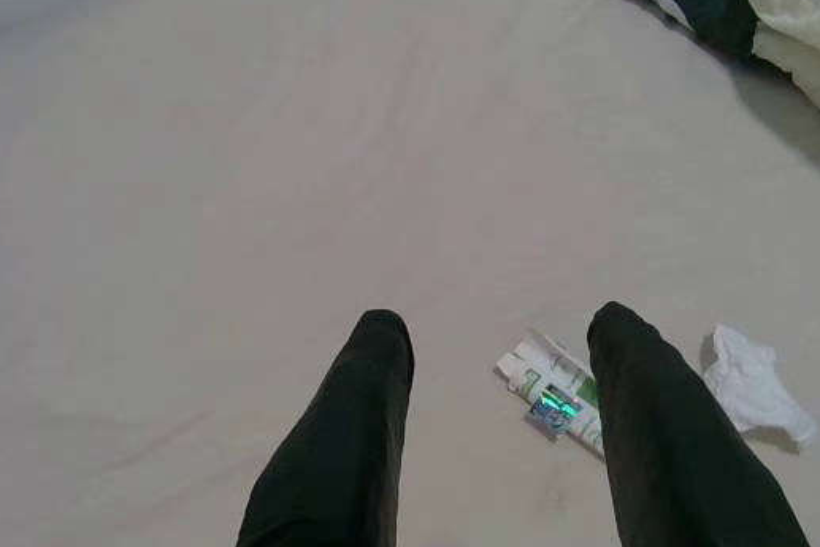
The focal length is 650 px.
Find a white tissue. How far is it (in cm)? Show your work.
Position in the image: (746, 384)
Edge pixels: (715, 331), (782, 429)
Apparent size = sqrt((782 - 715)**2 + (429 - 331)**2) = 119 px
True size ~ 6.3 cm
Distance from the camera = focal length * true size / apparent size = 650 * 6.3 / 119 = 34.4 cm
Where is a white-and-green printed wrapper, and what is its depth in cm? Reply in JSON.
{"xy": [536, 365], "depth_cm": 37.5}
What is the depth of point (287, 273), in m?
0.44
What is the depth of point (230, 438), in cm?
36.7
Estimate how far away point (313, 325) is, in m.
0.41
